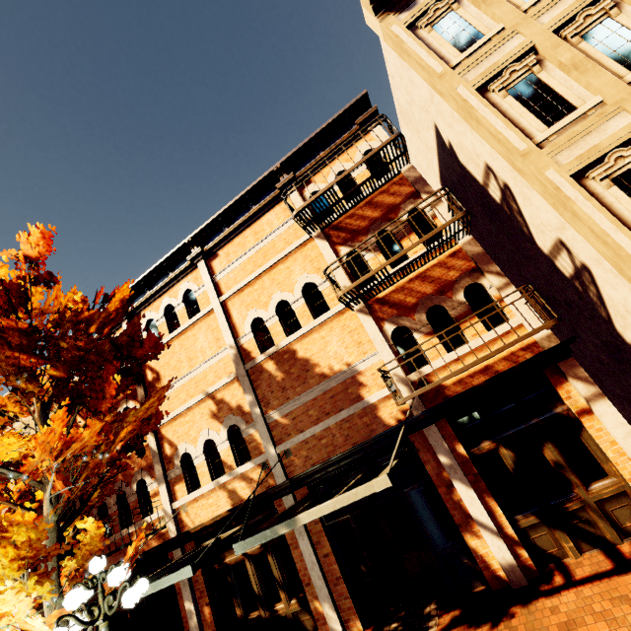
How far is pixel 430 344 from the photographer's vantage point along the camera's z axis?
7.51 m

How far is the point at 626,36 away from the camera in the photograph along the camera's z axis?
632cm

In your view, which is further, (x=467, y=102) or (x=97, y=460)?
(x=467, y=102)

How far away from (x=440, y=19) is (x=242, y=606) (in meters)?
16.1

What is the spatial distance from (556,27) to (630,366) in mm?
7818

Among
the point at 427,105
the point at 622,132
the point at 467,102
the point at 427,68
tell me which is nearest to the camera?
the point at 622,132

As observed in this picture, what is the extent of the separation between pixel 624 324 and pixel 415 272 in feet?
14.7

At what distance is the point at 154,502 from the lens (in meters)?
9.66

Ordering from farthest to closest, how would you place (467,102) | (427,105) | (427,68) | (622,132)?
(427,105), (427,68), (467,102), (622,132)

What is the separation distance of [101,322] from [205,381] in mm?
3606

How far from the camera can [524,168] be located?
659 centimetres

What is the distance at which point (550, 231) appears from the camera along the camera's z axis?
23.8ft

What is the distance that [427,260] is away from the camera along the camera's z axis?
7941 mm

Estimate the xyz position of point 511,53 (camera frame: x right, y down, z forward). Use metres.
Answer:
(4.35, -5.82, 7.01)

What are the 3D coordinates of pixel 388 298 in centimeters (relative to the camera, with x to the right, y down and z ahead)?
(190, -45, 815)

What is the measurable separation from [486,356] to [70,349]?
25.9 feet

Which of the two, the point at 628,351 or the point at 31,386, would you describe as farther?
the point at 628,351

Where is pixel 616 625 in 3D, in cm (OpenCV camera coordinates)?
(406, 418, 425)

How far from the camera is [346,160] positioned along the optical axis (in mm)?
9547

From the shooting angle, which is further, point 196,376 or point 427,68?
point 196,376

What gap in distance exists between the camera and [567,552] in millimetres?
5941

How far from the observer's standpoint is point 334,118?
957 centimetres

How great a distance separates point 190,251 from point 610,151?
1151 cm
